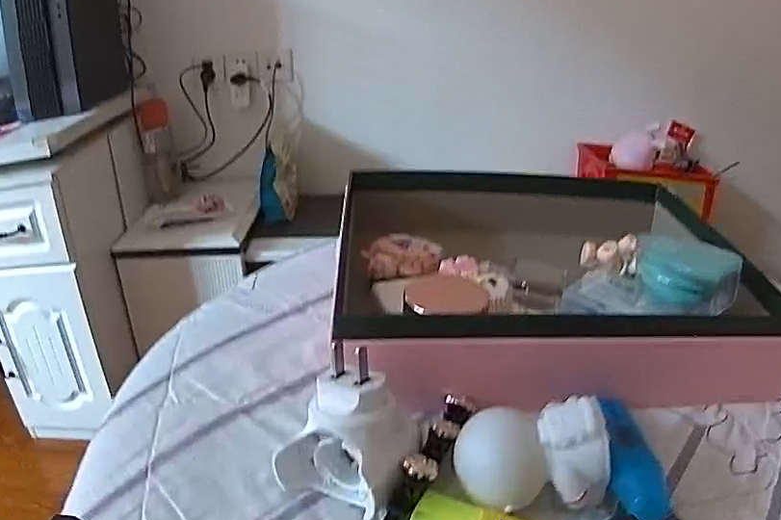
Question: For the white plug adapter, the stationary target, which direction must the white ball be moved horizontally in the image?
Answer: left

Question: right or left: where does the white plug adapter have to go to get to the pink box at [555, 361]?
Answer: right

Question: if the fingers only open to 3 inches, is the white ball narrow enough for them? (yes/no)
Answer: yes

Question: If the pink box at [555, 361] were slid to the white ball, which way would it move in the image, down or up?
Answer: down

